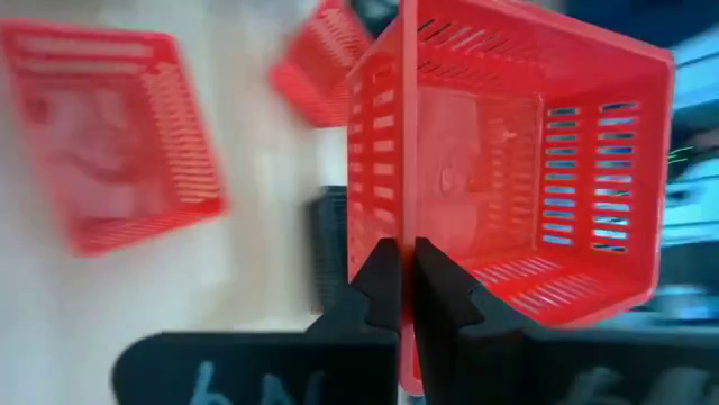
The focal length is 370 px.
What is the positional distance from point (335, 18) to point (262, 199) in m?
0.26

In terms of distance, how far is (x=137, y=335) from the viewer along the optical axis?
0.29m

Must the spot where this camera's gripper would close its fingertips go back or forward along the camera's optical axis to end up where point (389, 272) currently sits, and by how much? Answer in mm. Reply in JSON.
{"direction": "back", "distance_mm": 25}

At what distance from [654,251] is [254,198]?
338mm

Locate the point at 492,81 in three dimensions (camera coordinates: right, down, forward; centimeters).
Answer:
(6.7, -6.0, 18.5)

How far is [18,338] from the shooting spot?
237 millimetres

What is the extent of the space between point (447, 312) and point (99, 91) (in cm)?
33.7

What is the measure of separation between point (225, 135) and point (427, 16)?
30.3 centimetres

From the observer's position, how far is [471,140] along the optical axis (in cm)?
19.0

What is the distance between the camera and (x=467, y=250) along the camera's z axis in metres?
0.19

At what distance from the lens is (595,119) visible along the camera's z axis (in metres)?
0.20

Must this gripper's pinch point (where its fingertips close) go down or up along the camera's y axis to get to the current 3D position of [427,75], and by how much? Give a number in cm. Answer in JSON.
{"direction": "up", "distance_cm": 7.7}

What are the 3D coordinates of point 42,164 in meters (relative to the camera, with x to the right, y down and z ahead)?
(-0.228, -0.025, 0.257)

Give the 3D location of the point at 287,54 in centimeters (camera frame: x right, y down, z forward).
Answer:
(-8.2, -16.2, 40.4)

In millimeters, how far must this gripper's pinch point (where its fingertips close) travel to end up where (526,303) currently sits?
88

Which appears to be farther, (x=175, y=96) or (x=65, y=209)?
(x=175, y=96)

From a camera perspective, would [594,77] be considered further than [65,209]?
No

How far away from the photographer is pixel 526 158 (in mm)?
207

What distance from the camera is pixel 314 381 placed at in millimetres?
35

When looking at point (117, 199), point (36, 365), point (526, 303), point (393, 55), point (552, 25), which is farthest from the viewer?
point (117, 199)

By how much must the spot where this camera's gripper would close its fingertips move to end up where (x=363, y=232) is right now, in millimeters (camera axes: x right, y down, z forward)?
(-9, -6, 33)

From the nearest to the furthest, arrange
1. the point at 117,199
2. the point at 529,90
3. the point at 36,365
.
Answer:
the point at 529,90 → the point at 36,365 → the point at 117,199

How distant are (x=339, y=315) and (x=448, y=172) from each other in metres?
0.13

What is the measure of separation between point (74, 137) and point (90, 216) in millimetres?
61

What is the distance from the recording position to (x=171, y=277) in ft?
1.03

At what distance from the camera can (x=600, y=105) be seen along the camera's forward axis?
0.20 m

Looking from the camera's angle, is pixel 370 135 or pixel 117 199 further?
pixel 117 199
